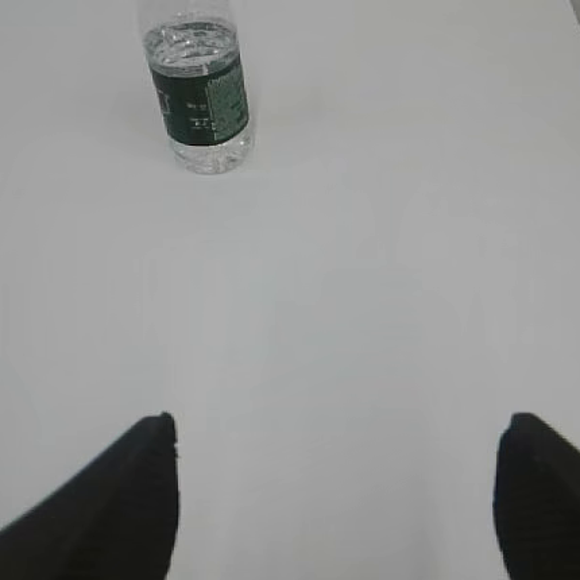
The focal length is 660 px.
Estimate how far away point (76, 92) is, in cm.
52.4
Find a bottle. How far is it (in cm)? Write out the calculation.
Position in the image: (198, 93)
Opposite edges: (155, 90), (243, 76)
Size in pixels = √((243 − 155)² + (90 − 76)²) = 89 px
Physical size ≈ 5.7 cm
Depth = focal length × physical size ÷ size in pixels = 660 × 5.7 ÷ 89 = 42.3 cm
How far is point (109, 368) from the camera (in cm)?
38.2
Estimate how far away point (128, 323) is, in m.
0.401
